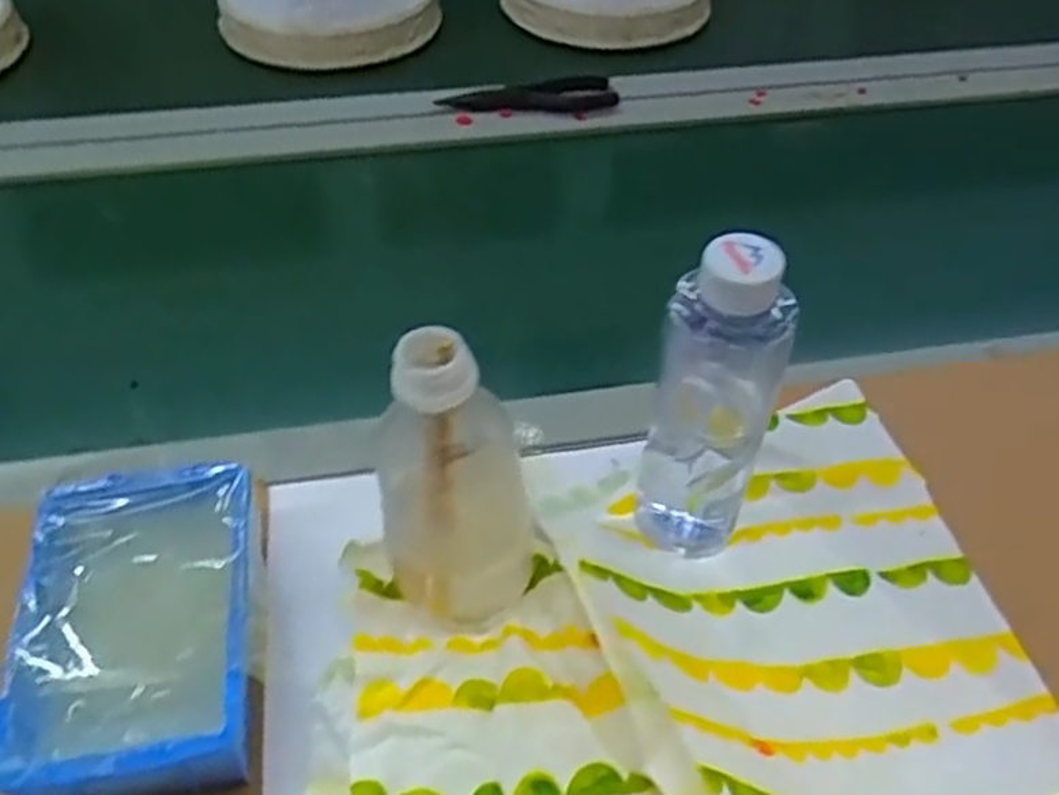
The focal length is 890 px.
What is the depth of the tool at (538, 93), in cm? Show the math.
Edges: (435, 101), (619, 101)
Real span across the line of sight ≈ 16.1 cm
Apparent span = 619 − 435 = 184 px
Distance from the camera = focal length × real span / apparent span = 890 × 16.1 / 184 = 77.9 cm
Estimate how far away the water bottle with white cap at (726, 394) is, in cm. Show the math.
Edges: (752, 232), (674, 550)
Real span across the line of sight ≈ 15.5 cm
Apparent span = √((752 − 674)² + (550 − 232)²) = 327 px
Distance from the camera = focal length × real span / apparent span = 890 × 15.5 / 327 = 42.2 cm
